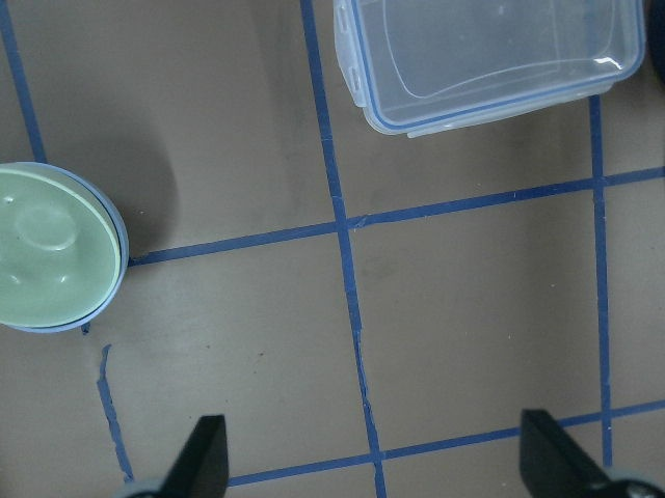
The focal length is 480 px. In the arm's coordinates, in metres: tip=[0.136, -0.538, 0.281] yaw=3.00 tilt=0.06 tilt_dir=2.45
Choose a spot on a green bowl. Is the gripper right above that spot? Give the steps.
Green bowl: at (58, 236)
Spot straight below the gripper: (333, 268)
Offset right in the image ≈ -0.234 m
Offset up in the image ≈ 0.038 m
Image right, in the arm's axes = (cos(yaw), sin(yaw)) = (cos(3.00), sin(3.00)) = (-0.990, 0.141)
Image up, in the arm's axes = (-sin(yaw), cos(yaw)) = (-0.141, -0.990)
Move = offset right * image right + offset up * image up = -0.234 * (-0.990, 0.141) + 0.038 * (-0.141, -0.990) = (0.226, -0.071) m
Goal = tip + move = (0.136, -0.538) + (0.226, -0.071) = (0.362, -0.609) m
Distance to move = sqrt(0.226^2 + (-0.071)^2) = 0.237 m
Lined up (within 0.02 m)? 0.237 >= 0.02, so no
